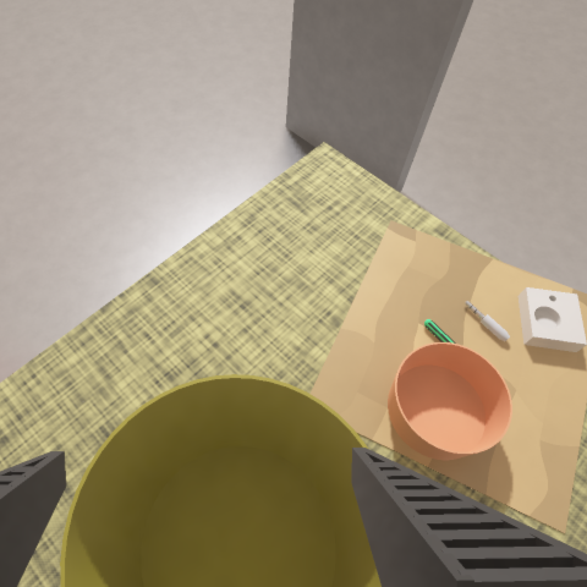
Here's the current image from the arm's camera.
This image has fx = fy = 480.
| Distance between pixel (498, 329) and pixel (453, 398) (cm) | 11.2 centimeters |
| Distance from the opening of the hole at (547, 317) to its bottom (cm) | 1.1 centimeters |
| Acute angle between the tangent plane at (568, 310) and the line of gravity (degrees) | 90° |
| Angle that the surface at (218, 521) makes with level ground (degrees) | 0° |
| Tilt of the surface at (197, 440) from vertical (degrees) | 11° |
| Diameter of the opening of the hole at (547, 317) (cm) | 3.2 centimeters |
